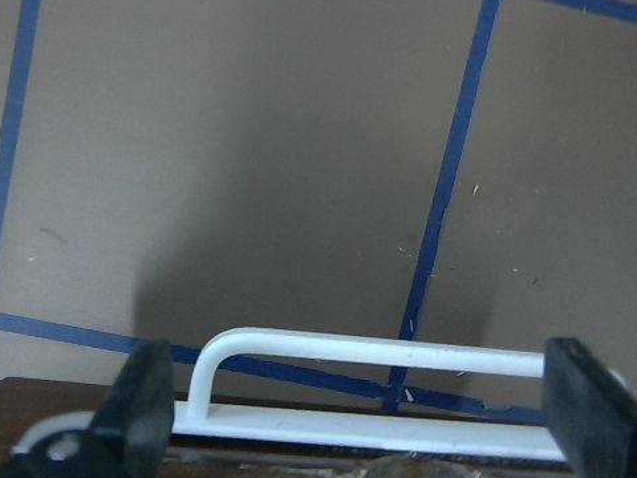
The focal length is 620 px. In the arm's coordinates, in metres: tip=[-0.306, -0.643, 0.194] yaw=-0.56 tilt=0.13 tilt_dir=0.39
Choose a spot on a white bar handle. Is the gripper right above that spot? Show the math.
White bar handle: at (369, 349)
Going straight down, the gripper lands at: (316, 228)
Gap right in the image ~ 0.011 m
Gap up in the image ~ -0.024 m
Image right, in the arm's axes = (cos(yaw), sin(yaw)) = (cos(-0.56), sin(-0.56)) = (0.847, -0.531)
Image up, in the arm's axes = (-sin(yaw), cos(yaw)) = (0.531, 0.847)
Move = gap right * image right + gap up * image up = 0.011 * (0.847, -0.531) + (-0.024) * (0.531, 0.847) = (-0.003, -0.026) m
Goal = tip + move = (-0.306, -0.643) + (-0.003, -0.026) = (-0.309, -0.669) m
Length of the move = sqrt((-0.003)**2 + (-0.026)**2) = 0.026 m
Lined up (within 0.02 m)? 0.026 >= 0.02, so no
